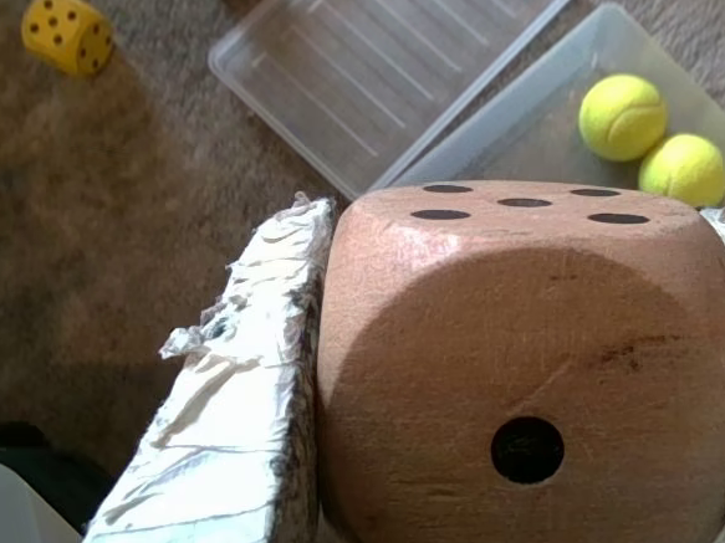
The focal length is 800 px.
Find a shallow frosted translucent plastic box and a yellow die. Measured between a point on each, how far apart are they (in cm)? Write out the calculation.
Shallow frosted translucent plastic box: at (413, 4), depth ≈ 69.2 cm
Yellow die: at (65, 31), depth ≈ 63.9 cm
Offset in the image plane ≈ 28.0 cm
Depth offset = 69.2 − 63.9 = 5.3 cm
Total distance = √(offset in the image plane² + depth offset²) = √(28.0² + 5.3²) = 28.5 cm
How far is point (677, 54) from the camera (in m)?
0.686
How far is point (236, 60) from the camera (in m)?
0.685
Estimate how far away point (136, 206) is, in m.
0.673
